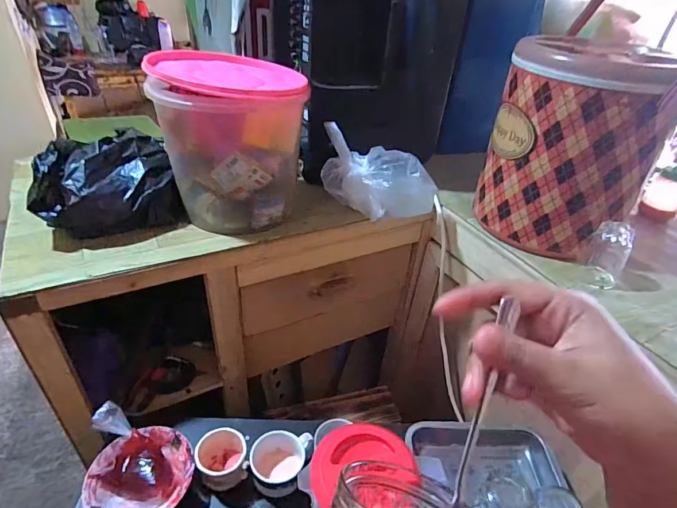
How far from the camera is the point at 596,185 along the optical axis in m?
0.669

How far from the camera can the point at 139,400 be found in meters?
0.837

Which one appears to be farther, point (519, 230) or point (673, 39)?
point (673, 39)

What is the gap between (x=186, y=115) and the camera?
632 millimetres

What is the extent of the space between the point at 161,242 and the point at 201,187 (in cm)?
12.1

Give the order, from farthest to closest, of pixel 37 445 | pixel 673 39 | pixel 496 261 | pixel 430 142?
pixel 37 445 → pixel 673 39 → pixel 430 142 → pixel 496 261

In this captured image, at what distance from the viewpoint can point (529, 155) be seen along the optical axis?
2.285 ft

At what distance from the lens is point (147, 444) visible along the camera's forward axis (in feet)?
2.157

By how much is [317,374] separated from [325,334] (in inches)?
4.72

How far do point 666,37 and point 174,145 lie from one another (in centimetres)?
130.2

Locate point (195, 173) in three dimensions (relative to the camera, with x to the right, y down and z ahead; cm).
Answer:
(-23.5, -13.1, 68.8)

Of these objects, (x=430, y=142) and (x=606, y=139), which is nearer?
(x=606, y=139)

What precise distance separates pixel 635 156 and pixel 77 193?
86.8cm

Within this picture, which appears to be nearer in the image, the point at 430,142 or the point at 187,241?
the point at 187,241

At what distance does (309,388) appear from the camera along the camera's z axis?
1072mm

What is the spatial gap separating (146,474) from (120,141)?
562 millimetres

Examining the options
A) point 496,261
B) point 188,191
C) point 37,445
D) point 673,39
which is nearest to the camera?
point 188,191

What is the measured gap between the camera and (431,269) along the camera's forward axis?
982mm

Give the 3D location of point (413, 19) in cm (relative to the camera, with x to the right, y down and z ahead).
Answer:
(13.8, -42.8, 78.5)

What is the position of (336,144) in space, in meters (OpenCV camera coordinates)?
(-0.003, -0.207, 0.801)

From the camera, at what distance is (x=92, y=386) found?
77.2cm

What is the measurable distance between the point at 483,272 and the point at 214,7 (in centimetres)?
122.6

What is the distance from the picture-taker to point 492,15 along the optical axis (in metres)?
1.037
